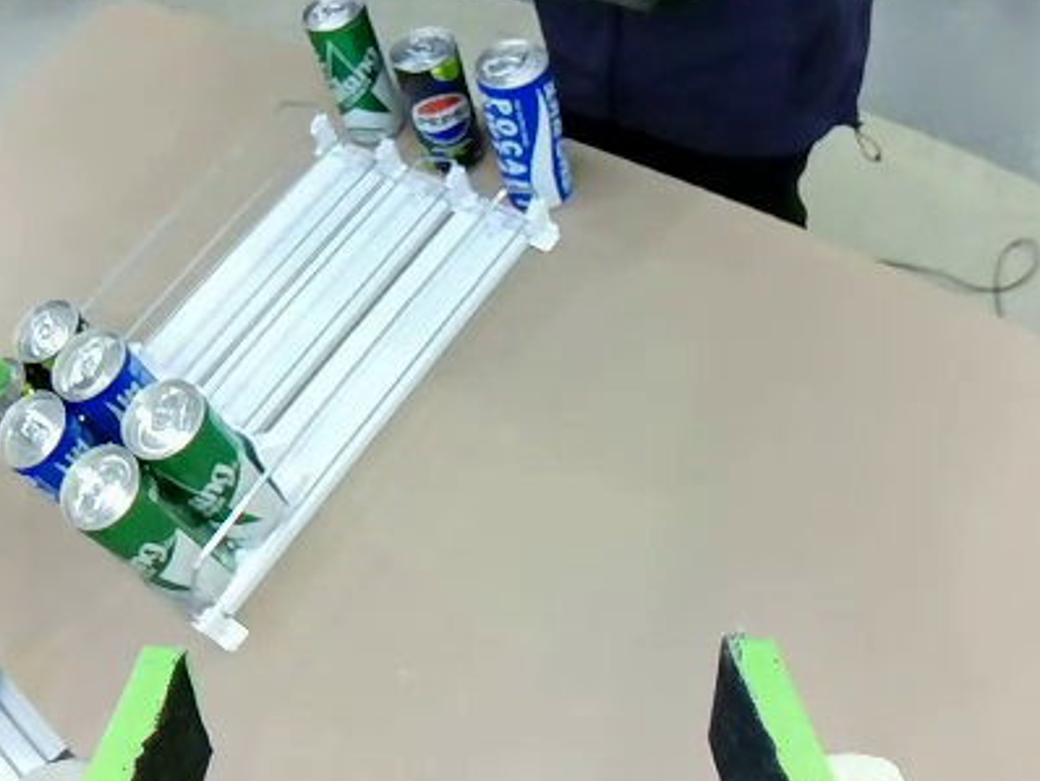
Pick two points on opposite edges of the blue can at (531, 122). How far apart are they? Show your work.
Physical size ≈ 5.2 cm
Endpoints: (489, 133), (560, 116)
Size in pixels = √((560 - 489)² + (133 - 116)²) = 73 px
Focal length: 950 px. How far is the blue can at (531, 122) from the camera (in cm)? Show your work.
Depth = focal length · physical size / size in pixels = 950 · 5.2 / 73 = 67.7 cm
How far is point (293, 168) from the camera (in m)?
0.80
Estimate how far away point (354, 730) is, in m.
0.54
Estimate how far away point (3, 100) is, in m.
0.99
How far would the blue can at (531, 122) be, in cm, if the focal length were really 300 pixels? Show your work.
Depth = focal length · physical size / size in pixels = 300 · 5.2 / 73 = 21.4 cm
